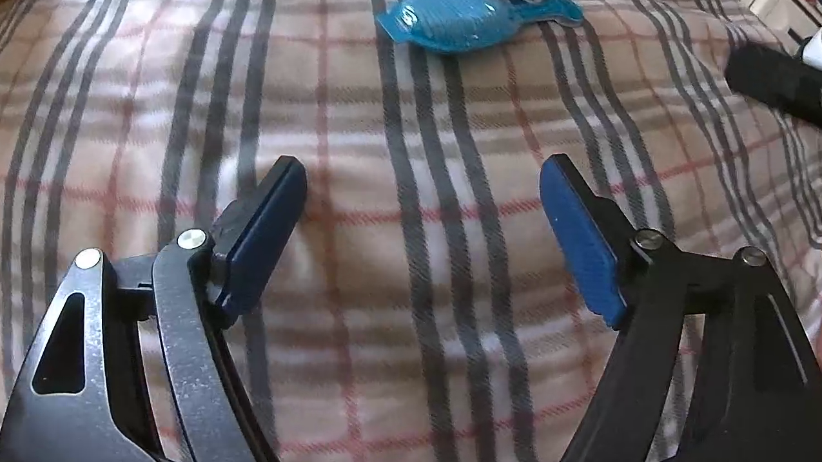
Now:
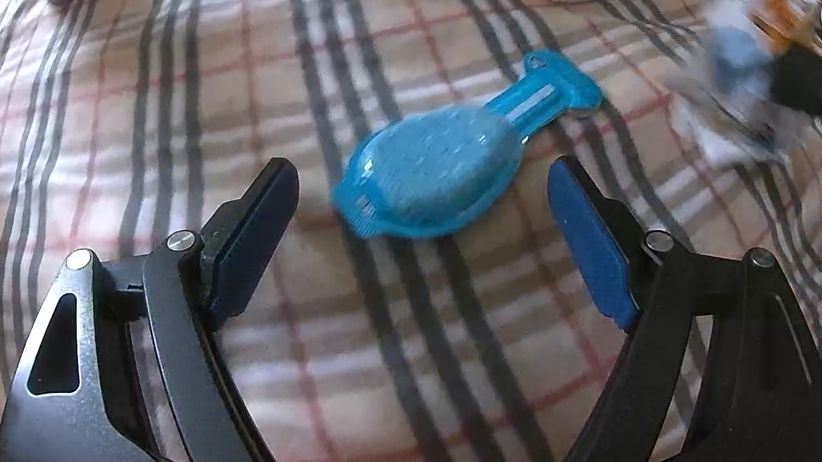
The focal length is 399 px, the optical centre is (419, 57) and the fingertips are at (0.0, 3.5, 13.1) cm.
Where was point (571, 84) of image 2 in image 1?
[563, 5]
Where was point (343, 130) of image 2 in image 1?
out of view
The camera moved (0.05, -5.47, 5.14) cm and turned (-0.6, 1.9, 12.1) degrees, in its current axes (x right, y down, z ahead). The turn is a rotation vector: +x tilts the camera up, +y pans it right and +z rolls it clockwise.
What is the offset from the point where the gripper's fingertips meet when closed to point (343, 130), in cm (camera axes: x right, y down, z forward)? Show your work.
Match in image 1: out of view, so can't triangulate
Depth ≈ 14.1 cm
Right of the camera = (x - centre x) × depth / focal length = (343 - 419) × 14.1 / 399 = -2.7 cm
Down from the camera = (y - centre y) × depth / focal length = (130 - 57) × 14.1 / 399 = 2.6 cm
Offset = (right, down, depth) - fingertips = (-2.7, 2.6, 14.1) - (0.0, 3.5, 13.1) = (-2.7, -0.9, 1.0) cm
Between the fingers? maybe
